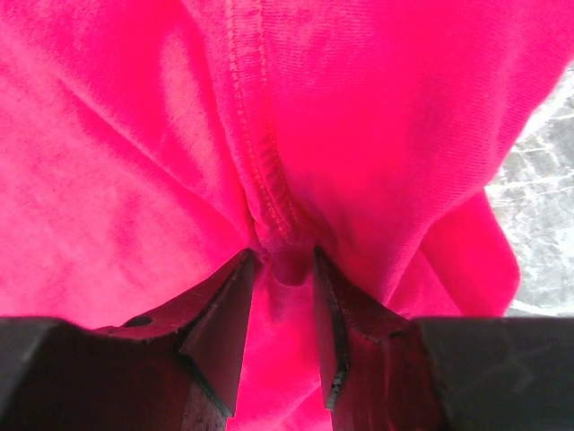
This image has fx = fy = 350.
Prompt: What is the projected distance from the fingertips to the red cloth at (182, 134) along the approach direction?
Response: 1.1 centimeters

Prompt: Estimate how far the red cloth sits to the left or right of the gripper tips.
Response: 3.1 centimeters left

